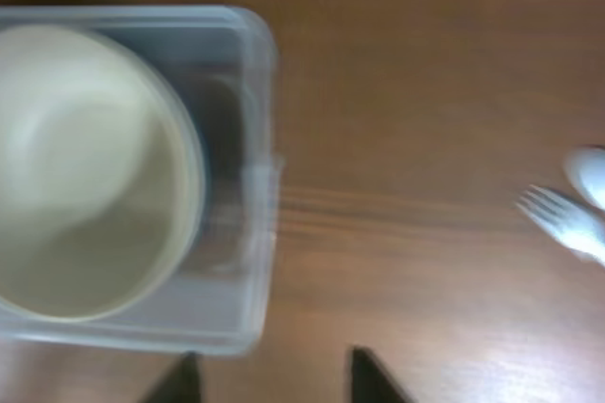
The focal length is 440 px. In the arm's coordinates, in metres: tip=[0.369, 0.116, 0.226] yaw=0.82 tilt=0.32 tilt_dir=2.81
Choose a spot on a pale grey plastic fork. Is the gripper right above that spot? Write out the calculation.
Pale grey plastic fork: pixel (567, 221)
Going straight down, the gripper lands at: (306, 215)
Offset right in the image ≈ 0.180 m
Offset up in the image ≈ 0.002 m
Image right, in the arm's axes = (cos(yaw), sin(yaw)) = (cos(0.82), sin(0.82)) = (0.682, 0.731)
Image up, in the arm's axes = (-sin(yaw), cos(yaw)) = (-0.731, 0.682)
Move = offset right · image right + offset up · image up = 0.180 · (0.682, 0.731) + 0.002 · (-0.731, 0.682) = (0.121, 0.133) m
New position = tip + move = (0.369, 0.116) + (0.121, 0.133) = (0.490, 0.249) m
Distance to move = √(0.121² + 0.133²) = 0.180 m
Lined up (within 0.02 m)? 0.180 ≥ 0.02, so no
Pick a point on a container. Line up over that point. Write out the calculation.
Container: pixel (205, 44)
Going straight down, the gripper lands at: (306, 215)
Offset right in the image ≈ -0.075 m
Offset up in the image ≈ 0.124 m
Image right, in the arm's axes = (cos(yaw), sin(yaw)) = (cos(0.82), sin(0.82)) = (0.682, 0.731)
Image up, in the arm's axes = (-sin(yaw), cos(yaw)) = (-0.731, 0.682)
Move = offset right · image right + offset up · image up = -0.075 · (0.682, 0.731) + 0.124 · (-0.731, 0.682) = (-0.142, 0.030) m
New position = tip + move = (0.369, 0.116) + (-0.142, 0.030) = (0.227, 0.146) m
Distance to move = √((-0.142)² + 0.030²) = 0.145 m
Lined up before moving (within 0.02 m)? 0.145 ≥ 0.02, so no
